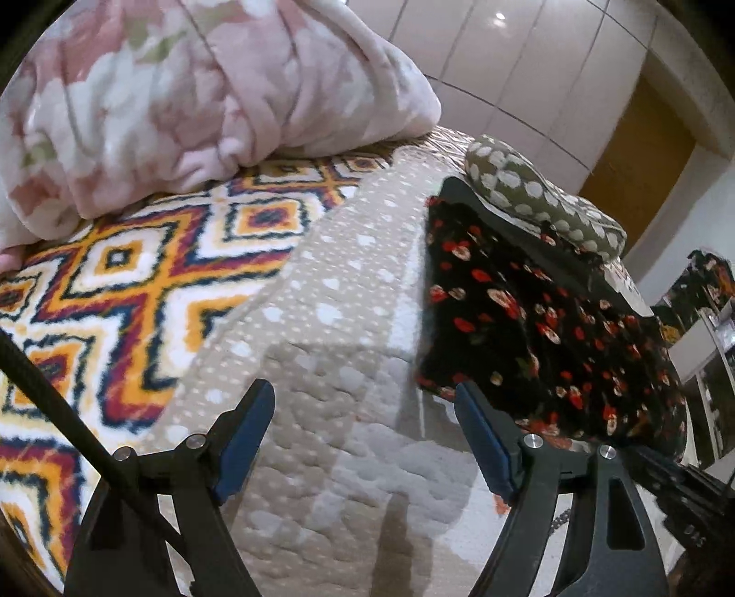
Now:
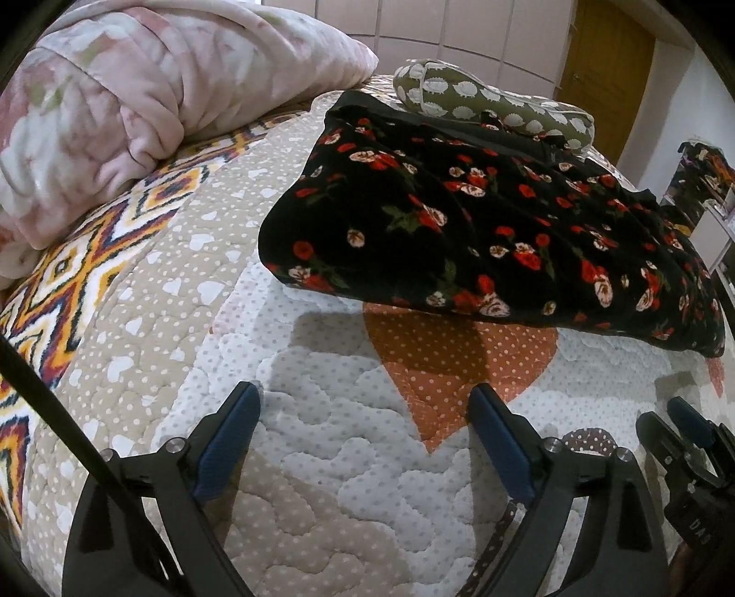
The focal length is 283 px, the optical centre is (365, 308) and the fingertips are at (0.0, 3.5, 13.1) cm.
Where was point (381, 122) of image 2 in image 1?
[488, 234]
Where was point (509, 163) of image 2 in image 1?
[572, 305]
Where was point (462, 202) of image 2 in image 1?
[547, 349]
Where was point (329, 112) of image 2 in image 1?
[440, 201]
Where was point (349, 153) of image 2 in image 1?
[485, 286]
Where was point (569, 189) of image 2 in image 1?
[604, 331]
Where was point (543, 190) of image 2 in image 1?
[589, 332]
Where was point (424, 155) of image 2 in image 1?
[519, 286]
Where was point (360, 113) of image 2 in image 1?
[472, 217]
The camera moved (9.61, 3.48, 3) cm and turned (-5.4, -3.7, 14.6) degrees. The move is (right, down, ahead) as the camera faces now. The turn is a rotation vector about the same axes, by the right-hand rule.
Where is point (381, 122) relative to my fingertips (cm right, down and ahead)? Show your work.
In image 1: (488, 234)
Lens distortion: too large to triangulate
Depth by eye ≈ 20.4 cm
Right of the camera ≈ 1.4 cm
Down from the camera ≈ -15.9 cm
Offset = (right, down, depth) − fingertips = (1.4, -15.9, 20.4) − (0.0, 3.5, 13.1) = (1.4, -19.4, 7.3) cm
Would the fingertips close on that exact spot? no
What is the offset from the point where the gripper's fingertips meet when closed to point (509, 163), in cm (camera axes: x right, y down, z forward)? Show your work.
In image 1: (572, 305)
Lens distortion: too large to triangulate
Depth by eye ≈ 17.4 cm
Right of the camera ≈ 10.9 cm
Down from the camera ≈ -11.0 cm
Offset = (right, down, depth) − fingertips = (10.9, -11.0, 17.4) − (0.0, 3.5, 13.1) = (10.9, -14.5, 4.3) cm
Would the fingertips close on that exact spot? no
